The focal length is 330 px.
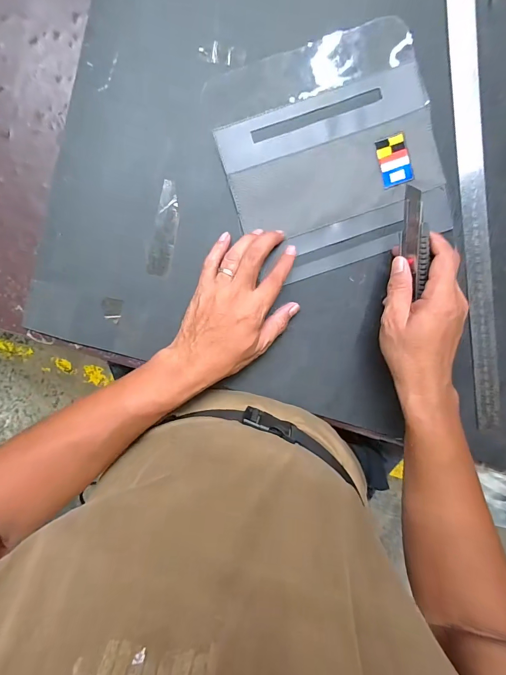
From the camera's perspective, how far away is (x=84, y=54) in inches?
13.22

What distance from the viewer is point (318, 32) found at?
0.335 meters

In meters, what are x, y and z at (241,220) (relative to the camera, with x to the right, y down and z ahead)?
(-0.013, -0.128, 0.361)

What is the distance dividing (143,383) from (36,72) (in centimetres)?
33.3

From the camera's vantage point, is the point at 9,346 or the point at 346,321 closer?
the point at 346,321

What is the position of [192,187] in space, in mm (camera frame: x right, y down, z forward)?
(-65, -160, 356)

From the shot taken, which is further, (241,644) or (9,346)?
(9,346)

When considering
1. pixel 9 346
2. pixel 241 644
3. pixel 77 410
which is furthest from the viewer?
pixel 9 346

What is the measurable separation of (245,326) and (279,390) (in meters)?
0.105

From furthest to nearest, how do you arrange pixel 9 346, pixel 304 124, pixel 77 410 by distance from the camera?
pixel 9 346 > pixel 304 124 > pixel 77 410

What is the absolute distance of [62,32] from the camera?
33.0 centimetres

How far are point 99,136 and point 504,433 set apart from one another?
22.67 inches

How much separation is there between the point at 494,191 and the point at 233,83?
305mm

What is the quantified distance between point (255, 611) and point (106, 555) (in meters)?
0.093

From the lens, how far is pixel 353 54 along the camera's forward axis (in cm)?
33.8

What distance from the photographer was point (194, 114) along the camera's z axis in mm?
343

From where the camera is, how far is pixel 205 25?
0.332 metres

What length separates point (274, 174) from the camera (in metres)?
0.356

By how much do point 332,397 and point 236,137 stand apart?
0.307 meters

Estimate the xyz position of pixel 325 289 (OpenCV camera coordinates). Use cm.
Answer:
(8.2, -5.4, 37.9)

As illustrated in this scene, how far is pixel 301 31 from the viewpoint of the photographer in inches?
13.18

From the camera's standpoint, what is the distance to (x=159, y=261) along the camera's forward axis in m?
0.368

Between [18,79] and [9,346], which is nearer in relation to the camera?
[18,79]
